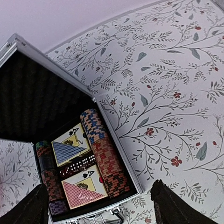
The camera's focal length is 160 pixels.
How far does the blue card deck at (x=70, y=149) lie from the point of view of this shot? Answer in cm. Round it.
I'd estimate 32cm.
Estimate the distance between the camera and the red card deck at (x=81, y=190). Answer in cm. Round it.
I'd estimate 27cm.
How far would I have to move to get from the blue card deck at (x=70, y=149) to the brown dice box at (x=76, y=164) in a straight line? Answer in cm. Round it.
I get 3cm.
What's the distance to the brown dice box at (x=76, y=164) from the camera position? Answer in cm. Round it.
It's 31cm away.
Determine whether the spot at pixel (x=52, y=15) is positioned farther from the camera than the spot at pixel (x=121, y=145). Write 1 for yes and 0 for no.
1
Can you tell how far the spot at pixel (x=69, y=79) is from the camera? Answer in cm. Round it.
Roughly 24cm.
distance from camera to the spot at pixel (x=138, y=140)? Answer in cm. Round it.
30cm from the camera.
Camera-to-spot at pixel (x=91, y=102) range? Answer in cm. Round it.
About 33cm from the camera.
